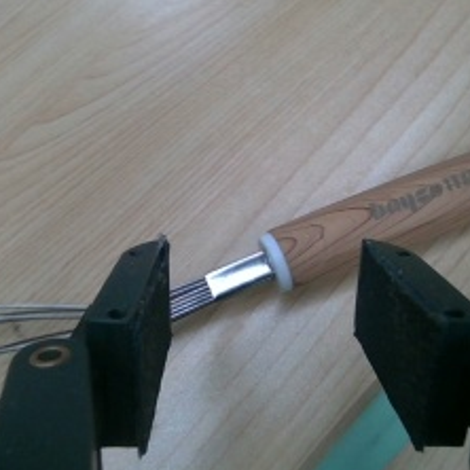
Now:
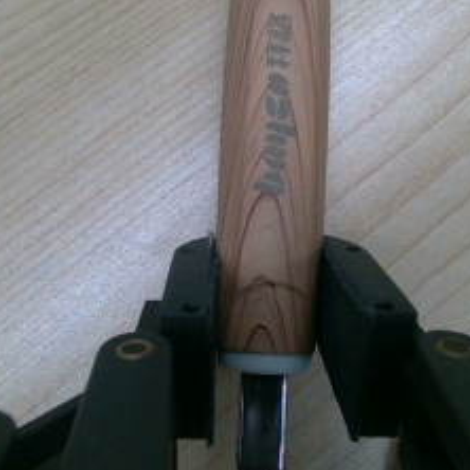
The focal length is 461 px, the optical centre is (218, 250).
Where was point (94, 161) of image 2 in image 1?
[146, 208]
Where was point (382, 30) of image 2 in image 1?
[311, 104]
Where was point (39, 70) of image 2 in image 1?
[106, 164]
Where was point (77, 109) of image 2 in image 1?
[132, 180]
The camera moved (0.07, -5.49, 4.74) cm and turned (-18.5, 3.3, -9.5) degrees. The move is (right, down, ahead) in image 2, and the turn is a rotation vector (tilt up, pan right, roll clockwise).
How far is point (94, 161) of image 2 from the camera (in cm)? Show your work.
Same point in image 1: (146, 208)
Lens distortion: small
With the camera's turn undone = (146, 208) rotated by (18.5, -3.3, 9.5) degrees = (132, 31)
Disparity in y = 31 − 161 = -130 px
Pixels from centre = 31 − 250 = -219 px
Depth = (focal length × move down − pixels from centre × move ahead) ÷ disparity = (461 × (-5.49) − (-219) × 4.74) ÷ (-130) = (-2530.89 − (-1038.06)) ÷ (-130) = -1492.83 ÷ (-130) = 11.5 cm
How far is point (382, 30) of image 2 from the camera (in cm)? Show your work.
Same point in image 1: (311, 104)
Lens distortion: small
With the camera's turn undone = (311, 104) rotated by (18.5, -3.3, 9.5) degrees = (337, -62)
Disparity in y = -62 − 30 = -92 px
Pixels from centre = -62 − 250 = -312 px
Depth = (focal length × move down − pixels from centre × move ahead) ÷ disparity = (461 × (-5.49) − (-312) × 4.74) ÷ (-92) = (-2530.89 − (-1478.88)) ÷ (-92) = -1052.01 ÷ (-92) = 11.4 cm
